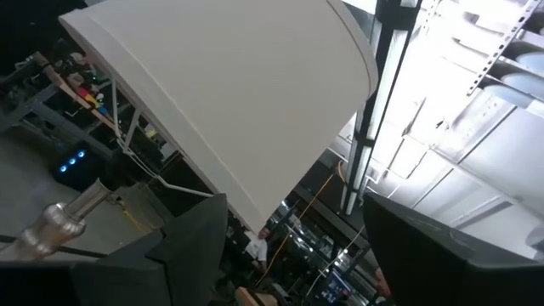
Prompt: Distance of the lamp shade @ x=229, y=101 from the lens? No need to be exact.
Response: About 8 inches.

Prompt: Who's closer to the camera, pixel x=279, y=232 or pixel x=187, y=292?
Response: Pixel x=187, y=292.

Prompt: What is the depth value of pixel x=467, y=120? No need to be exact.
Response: About 91 inches.

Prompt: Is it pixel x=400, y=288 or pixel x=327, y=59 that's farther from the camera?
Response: Pixel x=327, y=59.

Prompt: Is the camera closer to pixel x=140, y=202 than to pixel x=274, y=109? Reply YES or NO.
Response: NO.

